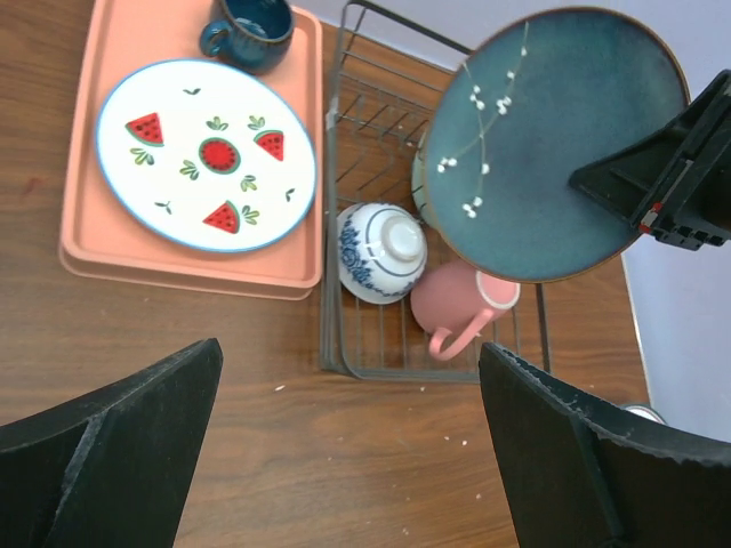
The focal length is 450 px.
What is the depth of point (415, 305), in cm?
52.4
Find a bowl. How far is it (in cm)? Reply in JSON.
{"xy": [382, 242], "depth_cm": 45.2}
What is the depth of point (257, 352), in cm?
44.2
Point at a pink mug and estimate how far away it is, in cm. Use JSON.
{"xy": [458, 299], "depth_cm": 47.5}
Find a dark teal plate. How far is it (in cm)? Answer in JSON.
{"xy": [595, 85], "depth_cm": 34.3}
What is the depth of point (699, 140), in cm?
25.1
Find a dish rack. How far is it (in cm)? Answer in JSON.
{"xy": [377, 120], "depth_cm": 59.4}
